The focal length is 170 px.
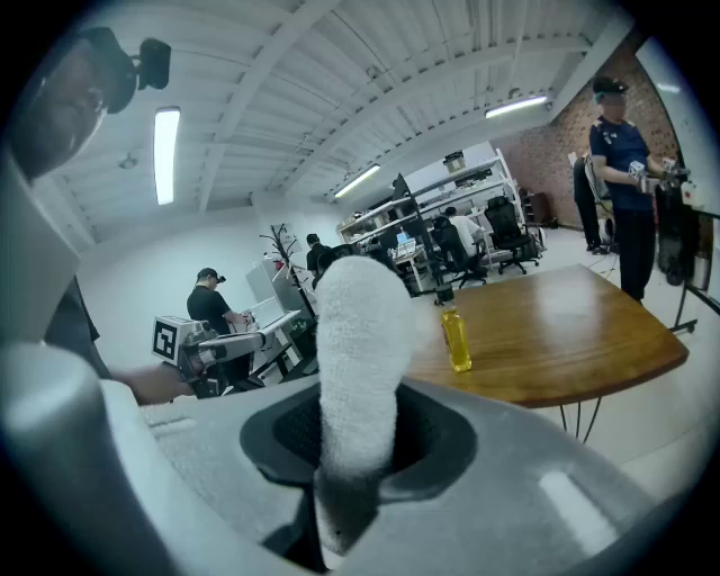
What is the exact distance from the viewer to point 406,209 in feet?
12.271

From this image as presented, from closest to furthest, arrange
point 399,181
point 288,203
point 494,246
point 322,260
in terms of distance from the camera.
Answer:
point 322,260 → point 399,181 → point 494,246 → point 288,203

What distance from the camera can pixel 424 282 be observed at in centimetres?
314.2

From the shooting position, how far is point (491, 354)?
0.340 m

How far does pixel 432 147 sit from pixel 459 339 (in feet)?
14.186

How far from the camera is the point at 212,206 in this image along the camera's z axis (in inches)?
84.10

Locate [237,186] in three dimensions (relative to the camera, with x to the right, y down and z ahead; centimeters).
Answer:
(-209.3, -174.9, 223.1)

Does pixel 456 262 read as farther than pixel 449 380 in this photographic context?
Yes

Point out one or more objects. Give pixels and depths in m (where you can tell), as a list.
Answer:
- cloth (361, 349)
- bottle (455, 339): 0.324 m

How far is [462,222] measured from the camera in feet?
7.070

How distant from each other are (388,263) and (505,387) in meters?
2.547

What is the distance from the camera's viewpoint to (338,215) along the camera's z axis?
4.428m

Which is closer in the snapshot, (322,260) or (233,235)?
(322,260)

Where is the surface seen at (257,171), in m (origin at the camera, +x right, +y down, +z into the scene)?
(-1.688, -1.903, 2.155)

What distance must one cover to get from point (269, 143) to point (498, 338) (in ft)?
9.621

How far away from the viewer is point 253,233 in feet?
8.718

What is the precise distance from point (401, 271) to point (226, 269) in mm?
2945

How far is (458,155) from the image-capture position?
2413 millimetres
